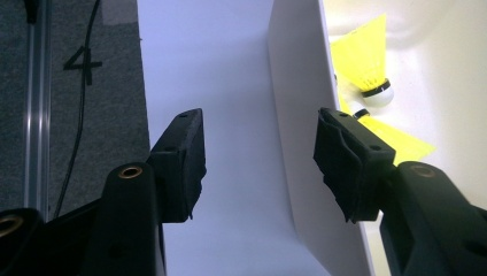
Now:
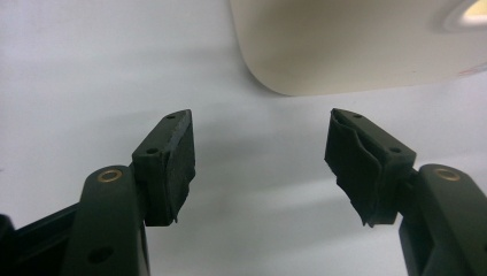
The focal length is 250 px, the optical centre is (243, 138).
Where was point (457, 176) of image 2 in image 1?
on the gripper
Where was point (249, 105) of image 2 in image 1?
[297, 250]
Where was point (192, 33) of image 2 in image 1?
[262, 203]
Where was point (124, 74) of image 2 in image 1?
[222, 233]
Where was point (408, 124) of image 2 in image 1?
hidden
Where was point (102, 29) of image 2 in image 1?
[209, 203]
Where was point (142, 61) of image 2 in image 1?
[232, 224]
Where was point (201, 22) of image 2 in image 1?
[267, 195]
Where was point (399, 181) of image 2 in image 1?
on the gripper
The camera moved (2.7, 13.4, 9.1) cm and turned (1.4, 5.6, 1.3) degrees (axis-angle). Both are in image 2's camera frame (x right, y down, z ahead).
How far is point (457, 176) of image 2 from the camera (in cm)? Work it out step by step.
Match in image 1: it moves with the camera, so can't triangulate
Estimated depth ~ 7.0 cm
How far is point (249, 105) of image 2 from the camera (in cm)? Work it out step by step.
Match in image 1: (297, 250)
Lens distortion: small
Corrected for the turn = (297, 250) rotated by (-1.4, -5.6, -1.3) degrees = (275, 254)
Disparity in y = 254 - 105 = 149 px
Pixels from centre = 254 - 138 = 116 px
Depth = (focal length * move down - pixels from centre * move ahead) / disparity = (250 * 13.4 - 116 * 9.1) / 149 = (3350 - 1055.6) / 149 = 2294.4 / 149 = 15.4 cm
